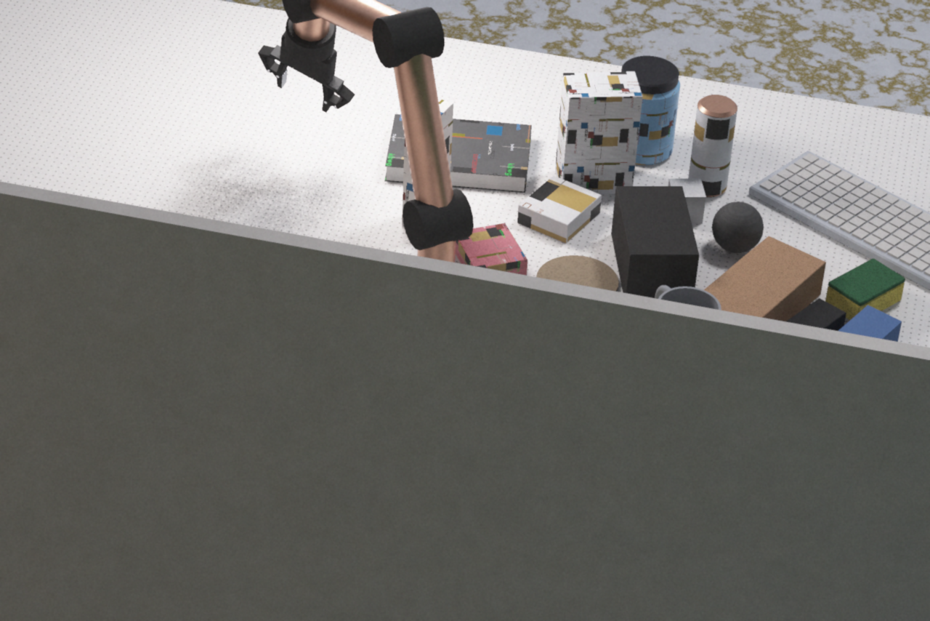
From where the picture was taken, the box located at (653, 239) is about two hundred ninety-eight centimetres away.
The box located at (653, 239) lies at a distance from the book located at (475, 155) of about thirty-four centimetres.
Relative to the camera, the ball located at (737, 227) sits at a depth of three hundred five centimetres.
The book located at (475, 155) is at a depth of three hundred twenty-one centimetres.
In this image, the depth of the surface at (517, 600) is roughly two hundred sixty-six centimetres.
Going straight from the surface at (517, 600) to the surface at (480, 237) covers fifty-eight centimetres.
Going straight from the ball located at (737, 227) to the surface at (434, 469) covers sixty-eight centimetres.
